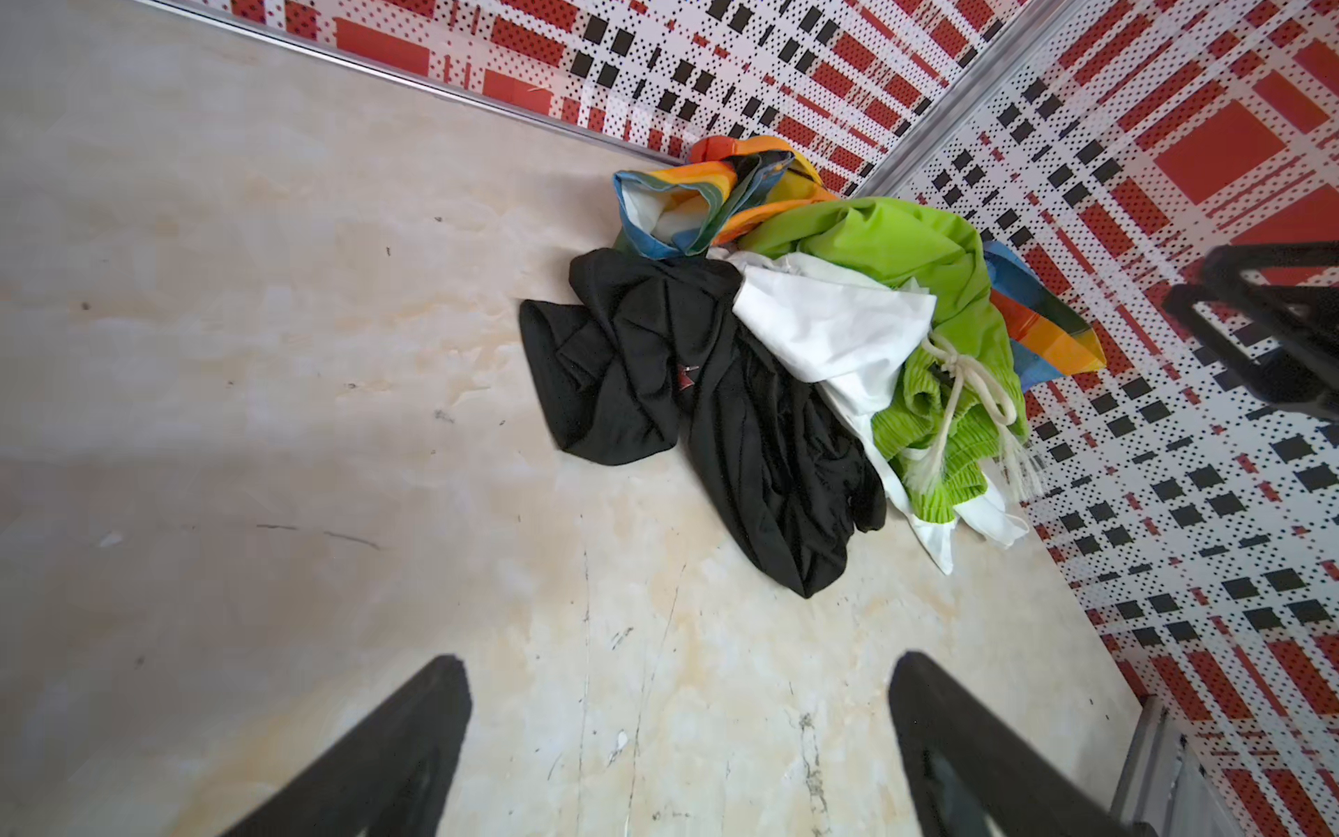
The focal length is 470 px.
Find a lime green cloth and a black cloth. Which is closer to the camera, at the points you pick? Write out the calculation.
Lime green cloth: pixel (895, 239), depth ≈ 35.7 cm
Black cloth: pixel (644, 356), depth ≈ 32.3 cm
Comparison: 32.3 < 35.7
Closer: black cloth
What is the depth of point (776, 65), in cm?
55.0
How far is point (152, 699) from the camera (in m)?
0.164
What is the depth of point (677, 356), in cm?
32.7
